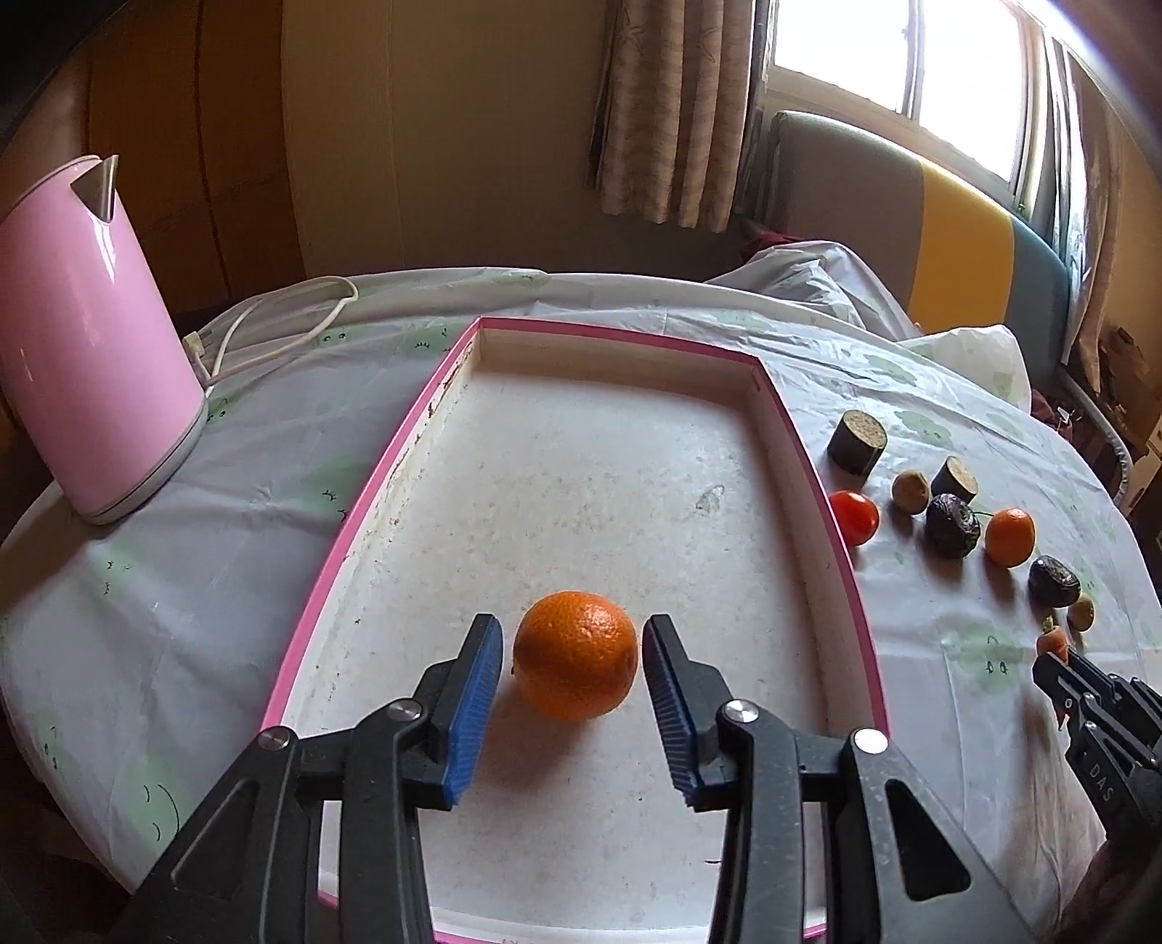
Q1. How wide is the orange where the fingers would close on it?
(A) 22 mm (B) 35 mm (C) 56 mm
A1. B

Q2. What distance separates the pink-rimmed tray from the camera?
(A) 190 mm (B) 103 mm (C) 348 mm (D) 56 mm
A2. A

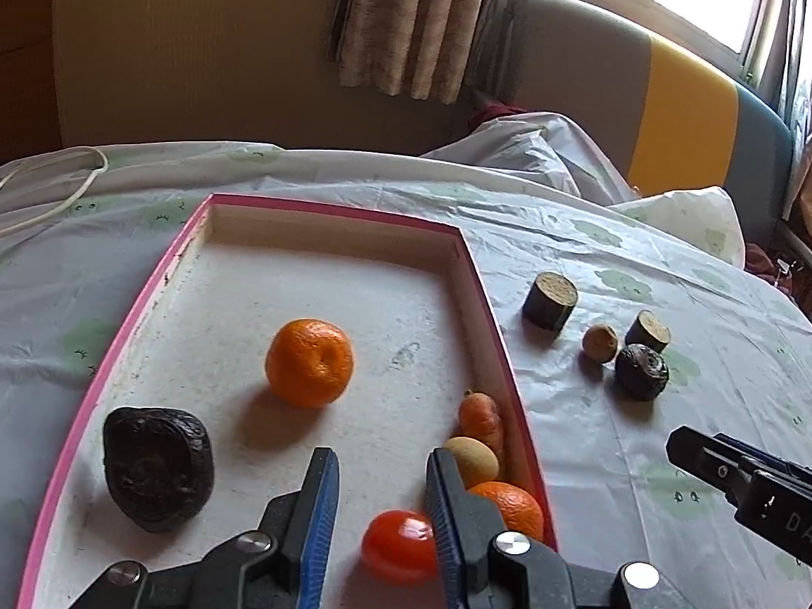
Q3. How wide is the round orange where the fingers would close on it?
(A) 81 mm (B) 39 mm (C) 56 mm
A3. B

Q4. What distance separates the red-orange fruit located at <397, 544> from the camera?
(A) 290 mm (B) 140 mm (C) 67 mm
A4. B

